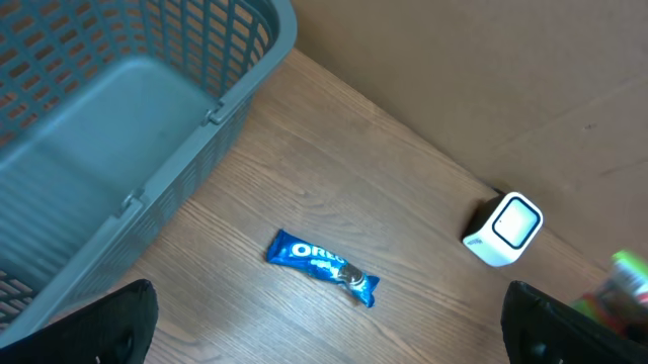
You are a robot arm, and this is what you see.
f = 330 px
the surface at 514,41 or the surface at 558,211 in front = the surface at 514,41
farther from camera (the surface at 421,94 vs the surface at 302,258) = the surface at 421,94
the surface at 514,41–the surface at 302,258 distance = 44.7 centimeters
